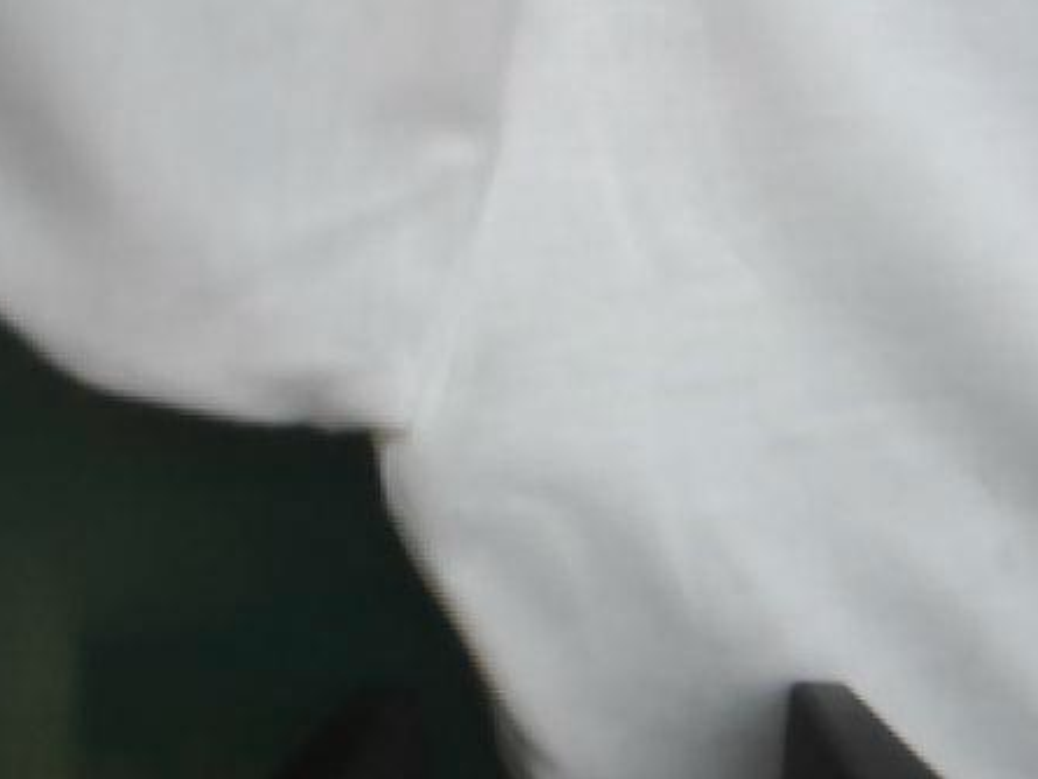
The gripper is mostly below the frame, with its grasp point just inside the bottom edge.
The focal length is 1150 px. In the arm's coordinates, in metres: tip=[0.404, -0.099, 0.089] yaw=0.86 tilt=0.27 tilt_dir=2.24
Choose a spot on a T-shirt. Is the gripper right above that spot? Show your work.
T-shirt: at (866, 323)
Going straight down, the gripper lands at: (613, 758)
Offset right in the picture: about 0.029 m
Offset up in the picture: about 0.045 m
Picture right, in the arm's axes = (cos(yaw), sin(yaw)) = (cos(0.86), sin(0.86)) = (0.652, 0.758)
Picture up, in the arm's axes = (-sin(yaw), cos(yaw)) = (-0.758, 0.652)
Move = offset right * picture right + offset up * picture up = 0.029 * (0.652, 0.758) + 0.045 * (-0.758, 0.652) = (-0.015, 0.051) m
Target = tip + move = (0.404, -0.099) + (-0.015, 0.051) = (0.389, -0.048) m
Distance to move = sqrt((-0.015)^2 + 0.051^2) = 0.053 m
Lined up (within 0.02 m)? 0.053 >= 0.02, so no
